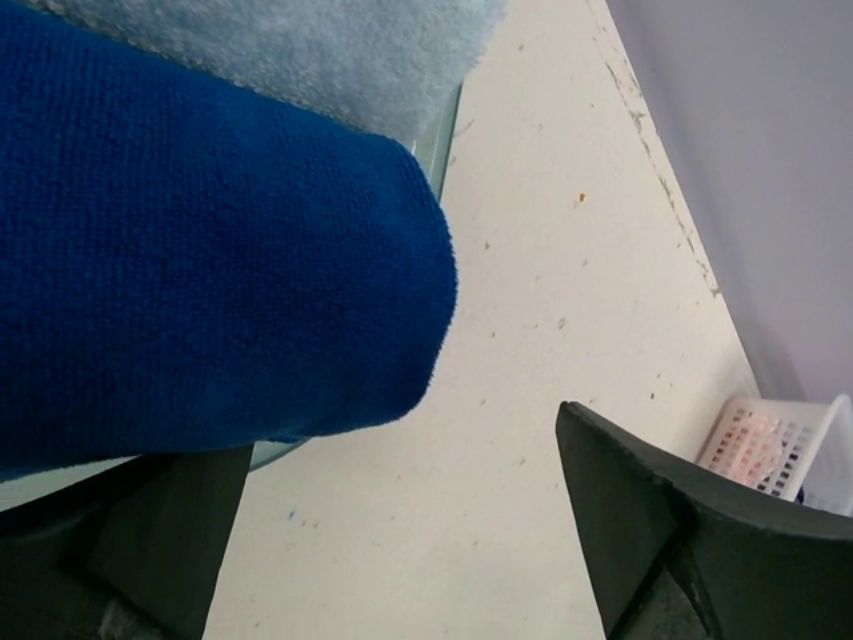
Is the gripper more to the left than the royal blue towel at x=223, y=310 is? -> No.
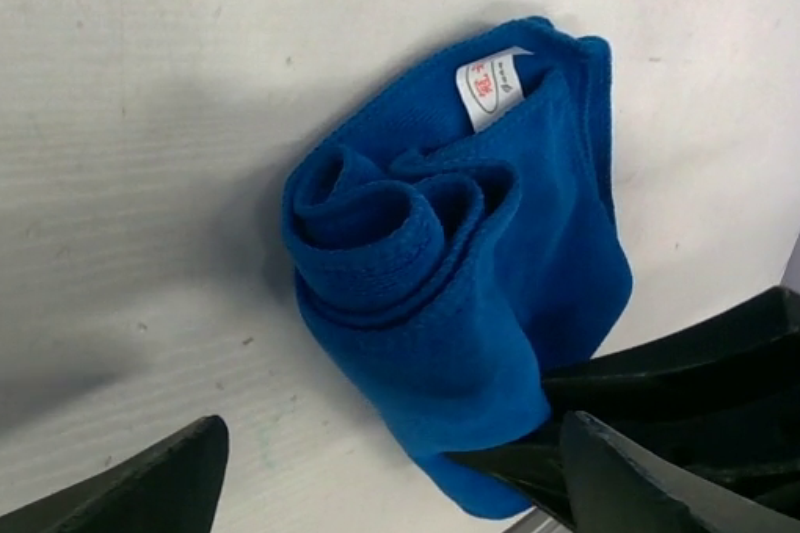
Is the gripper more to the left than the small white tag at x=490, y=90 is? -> Yes.
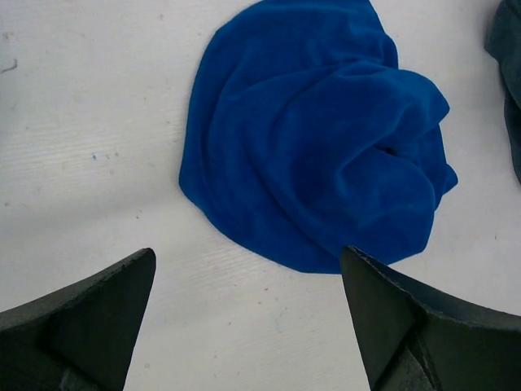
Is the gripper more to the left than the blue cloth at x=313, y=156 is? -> Yes.
